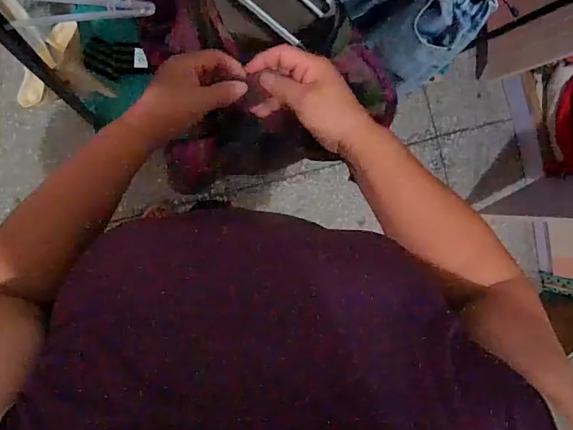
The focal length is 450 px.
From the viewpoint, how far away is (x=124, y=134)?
0.387 meters

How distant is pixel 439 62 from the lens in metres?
0.637

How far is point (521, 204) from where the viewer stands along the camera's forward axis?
1.736 metres

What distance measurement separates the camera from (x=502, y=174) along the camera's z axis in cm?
173.9

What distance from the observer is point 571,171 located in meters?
1.534

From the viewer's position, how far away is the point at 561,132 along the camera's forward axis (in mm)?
1533

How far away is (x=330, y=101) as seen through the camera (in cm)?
40.6

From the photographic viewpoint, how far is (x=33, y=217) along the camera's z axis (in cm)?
34.3

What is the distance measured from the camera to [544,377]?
23.1 cm
